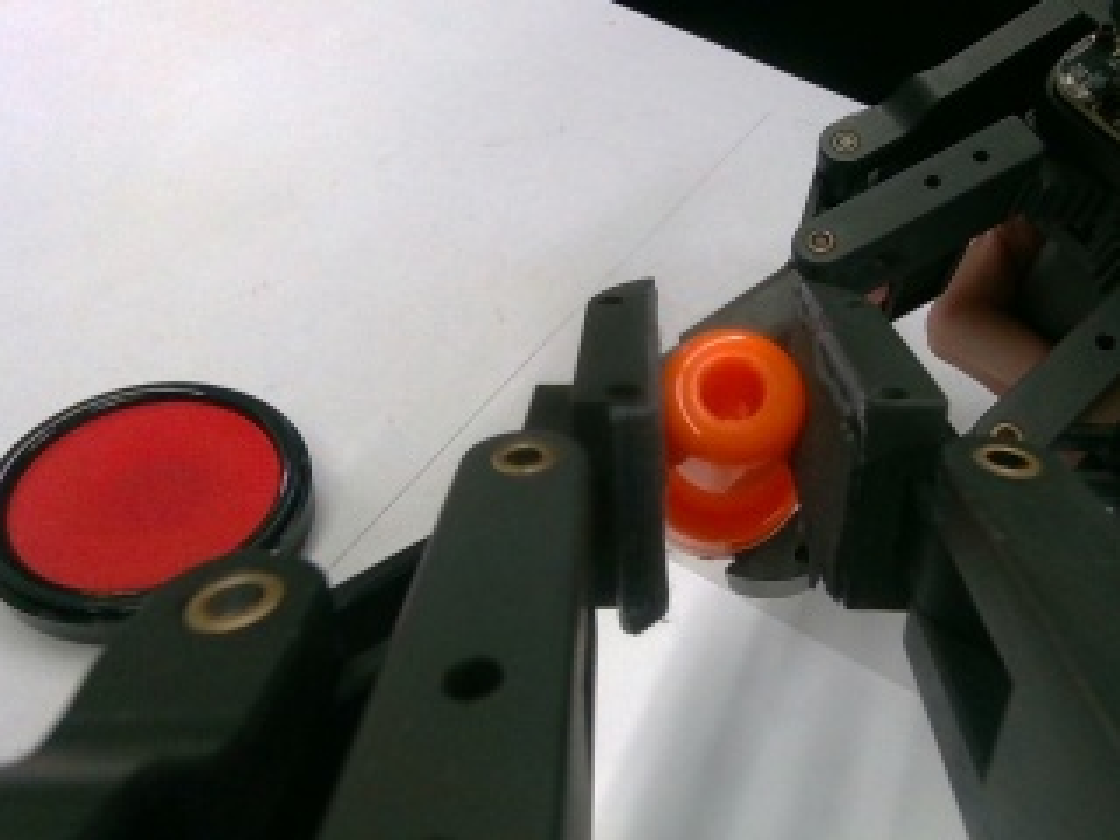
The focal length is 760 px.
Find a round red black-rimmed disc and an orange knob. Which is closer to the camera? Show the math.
Round red black-rimmed disc: at (155, 481), depth ≈ 17.9 cm
Orange knob: at (729, 376), depth ≈ 10.2 cm
Comparison: 10.2 < 17.9
Closer: orange knob
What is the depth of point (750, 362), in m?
0.101
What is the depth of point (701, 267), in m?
0.308
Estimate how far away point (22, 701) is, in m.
0.152
